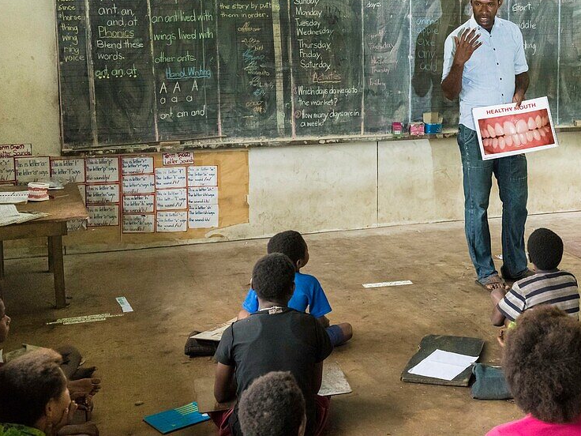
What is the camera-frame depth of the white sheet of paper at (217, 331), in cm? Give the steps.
Edge pixels: (191, 338), (237, 318)
True size parallel to the image plane: about 24.7 cm
Apparent size = sqrt((237 - 191)^2 + (338 - 318)^2) = 50 px
Focal length: about 770 px
Distance = focal length * true size / apparent size = 770 * 24.7 / 50 = 380.4 cm
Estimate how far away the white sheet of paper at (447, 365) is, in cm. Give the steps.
Edge pixels: (408, 372), (477, 357)
True size parallel to the image plane: about 33.0 cm
Apparent size = sqrt((477 - 408)^2 + (372 - 357)^2) = 71 px
Distance = focal length * true size / apparent size = 770 * 33.0 / 71 = 357.9 cm
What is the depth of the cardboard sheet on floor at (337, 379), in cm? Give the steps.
Edge pixels: (333, 362), (333, 396)
True size parallel to the image plane: about 15.1 cm
Apparent size = 396 - 362 = 34 px
Distance = focal length * true size / apparent size = 770 * 15.1 / 34 = 342.0 cm
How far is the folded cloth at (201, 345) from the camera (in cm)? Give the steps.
Edge pixels: (184, 344), (218, 344)
True size parallel to the image plane: about 16.2 cm
Apparent size = 218 - 184 = 34 px
Distance = focal length * true size / apparent size = 770 * 16.2 / 34 = 366.9 cm
